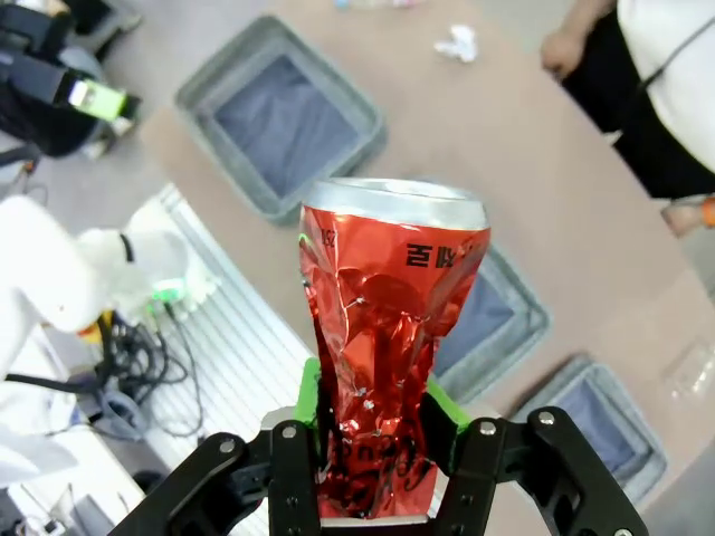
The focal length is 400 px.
[INFO] the spot at pixel <40, 200> to the spot at pixel <234, 360> straight line (cm): 168.4
[INFO] the spot at pixel <574, 108> to the spot at pixel <590, 142> straight line (cm): 6.2
[INFO] the spot at pixel <87, 217> to the spot at pixel <581, 221> straight line (cm): 187.5
[INFO] the spot at pixel <40, 200> distance to camera (cm): 161.2
[INFO] the spot at pixel <87, 217> observed depth (cm): 156.5
[INFO] the spot at pixel <590, 142> depth from viewpoint (cm): 56.8
